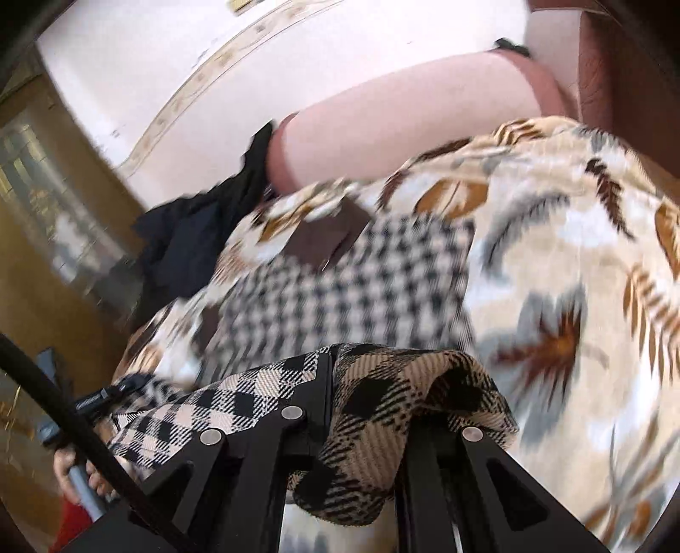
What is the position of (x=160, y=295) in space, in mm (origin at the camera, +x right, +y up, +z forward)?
(-542, -8, 679)

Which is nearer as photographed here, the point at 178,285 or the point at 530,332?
the point at 530,332

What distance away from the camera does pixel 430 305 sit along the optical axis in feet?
0.86

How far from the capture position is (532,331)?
199 millimetres

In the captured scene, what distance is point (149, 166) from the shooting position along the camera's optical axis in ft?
3.08

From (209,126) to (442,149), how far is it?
0.86m

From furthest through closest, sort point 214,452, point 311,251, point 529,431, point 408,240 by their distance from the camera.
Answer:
point 311,251
point 408,240
point 529,431
point 214,452

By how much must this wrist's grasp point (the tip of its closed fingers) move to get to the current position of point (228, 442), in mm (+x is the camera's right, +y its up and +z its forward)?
(-35, -10, -62)

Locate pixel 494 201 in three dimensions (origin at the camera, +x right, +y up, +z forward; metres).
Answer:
(0.235, 0.134, 0.322)

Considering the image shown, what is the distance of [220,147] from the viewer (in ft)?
2.83

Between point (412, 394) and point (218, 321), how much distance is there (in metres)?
0.42

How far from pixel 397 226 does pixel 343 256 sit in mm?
91

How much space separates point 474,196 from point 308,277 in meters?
0.29

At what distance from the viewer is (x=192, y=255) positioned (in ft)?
1.93

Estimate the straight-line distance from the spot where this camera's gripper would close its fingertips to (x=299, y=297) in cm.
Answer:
24.3

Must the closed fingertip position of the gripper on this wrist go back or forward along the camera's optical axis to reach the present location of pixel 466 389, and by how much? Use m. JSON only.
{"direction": "back", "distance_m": 0.048}

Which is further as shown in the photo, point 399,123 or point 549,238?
point 399,123

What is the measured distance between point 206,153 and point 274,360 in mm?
987

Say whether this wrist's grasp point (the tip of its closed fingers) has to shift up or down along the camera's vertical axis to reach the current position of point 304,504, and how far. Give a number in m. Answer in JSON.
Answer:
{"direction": "down", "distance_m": 0.027}

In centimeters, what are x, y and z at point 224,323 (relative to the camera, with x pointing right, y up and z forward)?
(-18.8, -5.3, 41.3)

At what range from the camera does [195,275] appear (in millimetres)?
588

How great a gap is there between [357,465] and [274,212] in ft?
2.04

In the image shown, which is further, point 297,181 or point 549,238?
point 297,181

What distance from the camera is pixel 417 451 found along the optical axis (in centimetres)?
6.2

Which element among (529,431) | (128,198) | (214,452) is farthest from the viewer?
(128,198)

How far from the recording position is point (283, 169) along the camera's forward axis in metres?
0.62

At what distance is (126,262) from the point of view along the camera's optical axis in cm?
97.3
